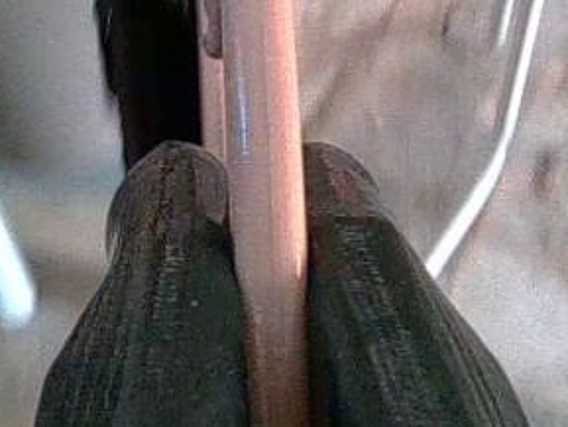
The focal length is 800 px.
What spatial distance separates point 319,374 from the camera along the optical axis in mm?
67

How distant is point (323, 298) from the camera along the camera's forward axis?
69mm

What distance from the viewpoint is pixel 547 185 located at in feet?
3.81

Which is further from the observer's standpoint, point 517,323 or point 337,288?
point 517,323

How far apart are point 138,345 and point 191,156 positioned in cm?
2.6

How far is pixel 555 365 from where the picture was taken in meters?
0.99

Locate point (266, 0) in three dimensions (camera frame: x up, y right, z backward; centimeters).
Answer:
(2.1, -0.2, -7.6)

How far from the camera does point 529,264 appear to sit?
3.532 ft

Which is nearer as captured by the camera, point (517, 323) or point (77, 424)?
point (77, 424)

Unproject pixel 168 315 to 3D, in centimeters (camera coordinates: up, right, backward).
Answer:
(-0.8, -0.9, -6.4)

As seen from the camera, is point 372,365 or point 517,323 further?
point 517,323

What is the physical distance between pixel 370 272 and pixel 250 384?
14mm

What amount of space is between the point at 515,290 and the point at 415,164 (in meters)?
0.24

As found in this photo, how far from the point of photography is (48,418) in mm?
61

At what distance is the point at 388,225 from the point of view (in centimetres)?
7.6

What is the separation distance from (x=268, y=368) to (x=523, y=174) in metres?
1.16

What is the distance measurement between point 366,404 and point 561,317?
1.02 metres

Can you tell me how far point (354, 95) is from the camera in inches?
51.18

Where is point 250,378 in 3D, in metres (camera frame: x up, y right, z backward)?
(-0.014, -0.003, -0.068)

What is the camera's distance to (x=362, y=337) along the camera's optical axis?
2.55 inches
